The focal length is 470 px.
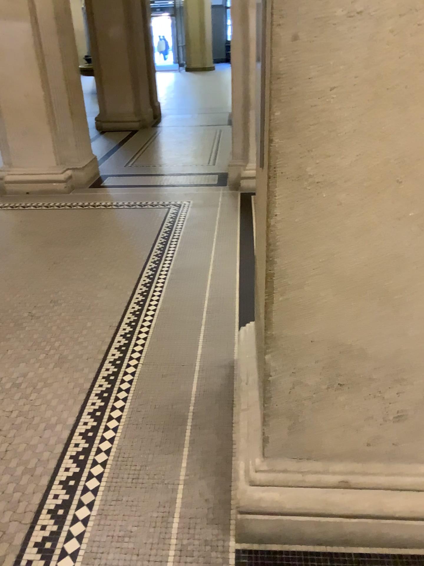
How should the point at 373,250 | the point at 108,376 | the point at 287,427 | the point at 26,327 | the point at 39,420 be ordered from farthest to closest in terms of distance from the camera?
1. the point at 26,327
2. the point at 108,376
3. the point at 39,420
4. the point at 287,427
5. the point at 373,250

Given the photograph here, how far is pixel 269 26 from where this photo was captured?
1.01 metres

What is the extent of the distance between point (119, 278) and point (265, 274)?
227cm

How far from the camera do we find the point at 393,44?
96 cm

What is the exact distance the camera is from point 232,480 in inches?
66.1

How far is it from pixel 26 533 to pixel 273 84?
1631mm

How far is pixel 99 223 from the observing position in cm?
439

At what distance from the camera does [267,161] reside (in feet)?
3.64

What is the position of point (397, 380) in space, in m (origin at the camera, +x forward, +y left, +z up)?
(1.35, -0.54, -0.30)

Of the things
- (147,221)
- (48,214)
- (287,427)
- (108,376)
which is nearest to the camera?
(287,427)

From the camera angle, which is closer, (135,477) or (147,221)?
(135,477)

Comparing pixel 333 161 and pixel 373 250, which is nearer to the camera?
pixel 333 161

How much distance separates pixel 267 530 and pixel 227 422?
563 mm

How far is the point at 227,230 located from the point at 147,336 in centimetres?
167

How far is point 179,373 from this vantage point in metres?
2.38

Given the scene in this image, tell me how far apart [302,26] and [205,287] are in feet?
7.61

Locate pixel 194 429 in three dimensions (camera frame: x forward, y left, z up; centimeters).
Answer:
(203, 7, -66)

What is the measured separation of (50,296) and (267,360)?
7.17 ft

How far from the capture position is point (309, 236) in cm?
117

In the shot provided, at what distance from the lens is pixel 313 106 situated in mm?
1029

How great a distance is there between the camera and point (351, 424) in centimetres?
144

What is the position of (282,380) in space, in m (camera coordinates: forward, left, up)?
(1.38, -0.21, -0.30)

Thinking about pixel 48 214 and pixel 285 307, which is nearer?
pixel 285 307
